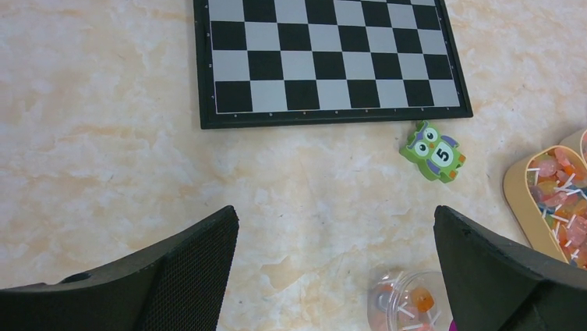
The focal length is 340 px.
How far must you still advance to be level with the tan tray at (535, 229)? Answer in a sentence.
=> The tan tray at (535, 229) lies ahead of the gripper tips, along the gripper axis, by 120 millimetres.
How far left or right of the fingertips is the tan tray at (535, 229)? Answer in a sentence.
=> The left/right displacement of the tan tray at (535, 229) relative to the tool tip is 234 millimetres to the right.
